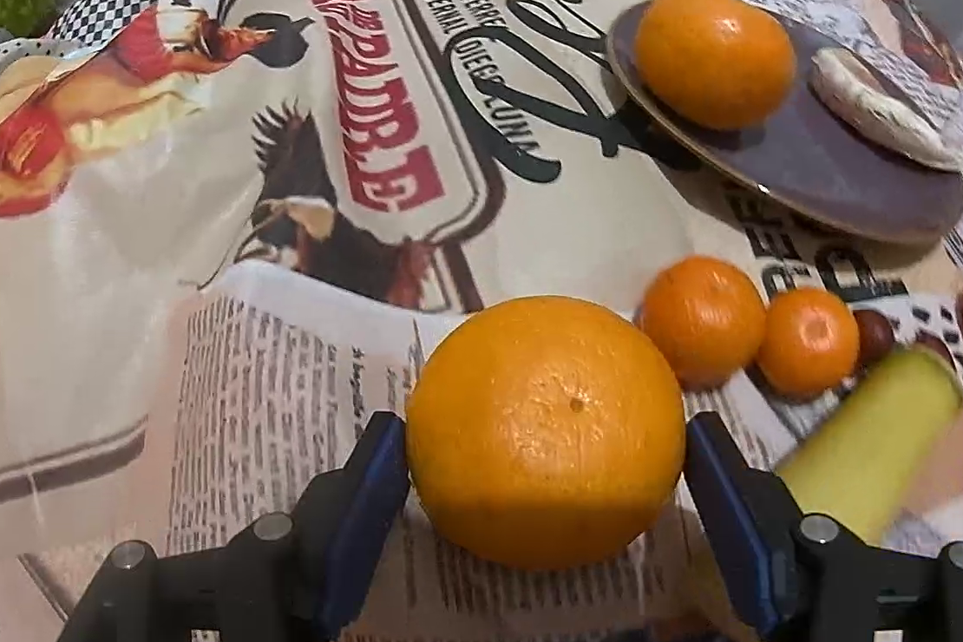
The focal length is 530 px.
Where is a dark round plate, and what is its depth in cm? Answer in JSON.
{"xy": [805, 159], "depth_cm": 21.7}
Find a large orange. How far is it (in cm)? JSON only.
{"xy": [545, 414], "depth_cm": 9.5}
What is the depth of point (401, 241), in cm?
17.1
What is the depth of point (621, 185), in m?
0.192
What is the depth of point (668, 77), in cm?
18.8
